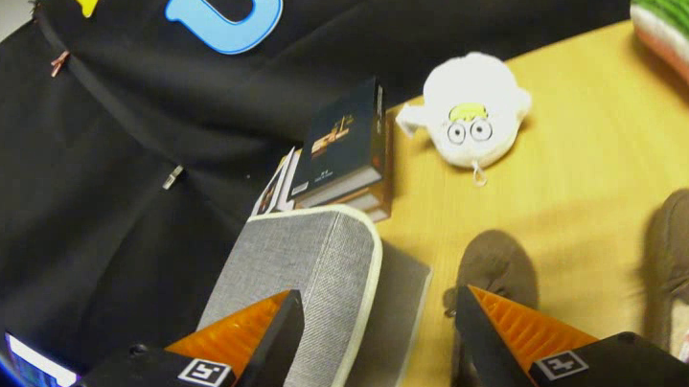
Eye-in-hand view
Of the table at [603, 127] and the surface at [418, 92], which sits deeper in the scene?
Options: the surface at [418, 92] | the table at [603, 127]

the surface at [418, 92]

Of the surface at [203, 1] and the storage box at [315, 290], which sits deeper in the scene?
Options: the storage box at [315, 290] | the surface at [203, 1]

the surface at [203, 1]

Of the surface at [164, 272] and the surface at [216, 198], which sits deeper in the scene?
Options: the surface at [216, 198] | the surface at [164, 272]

the surface at [216, 198]

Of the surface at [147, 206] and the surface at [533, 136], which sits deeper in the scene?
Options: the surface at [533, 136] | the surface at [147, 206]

the surface at [147, 206]

